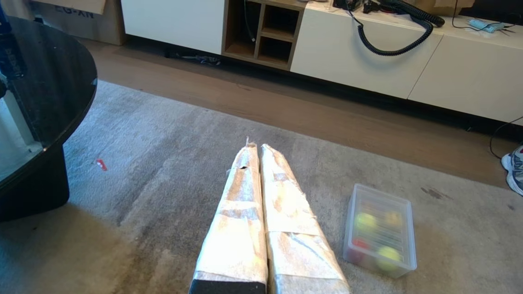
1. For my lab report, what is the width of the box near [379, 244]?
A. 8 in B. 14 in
A. 8 in
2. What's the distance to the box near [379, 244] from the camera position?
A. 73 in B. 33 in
B. 33 in
